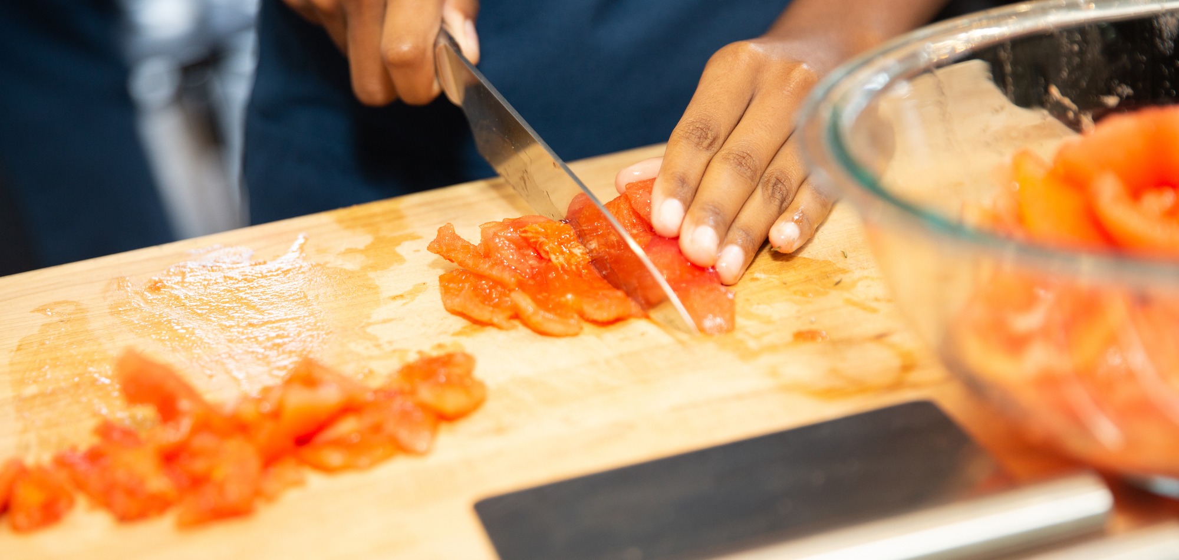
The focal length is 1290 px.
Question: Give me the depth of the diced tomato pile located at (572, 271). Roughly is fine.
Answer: approx. 57 cm

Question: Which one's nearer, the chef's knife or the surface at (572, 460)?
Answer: the surface at (572, 460)

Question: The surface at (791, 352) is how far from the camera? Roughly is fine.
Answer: approx. 52 cm

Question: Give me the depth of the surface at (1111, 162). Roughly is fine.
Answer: approx. 45 cm

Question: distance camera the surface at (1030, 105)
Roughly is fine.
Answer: approx. 56 cm

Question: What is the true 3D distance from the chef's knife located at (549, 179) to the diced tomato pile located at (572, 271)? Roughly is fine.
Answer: approx. 6 cm

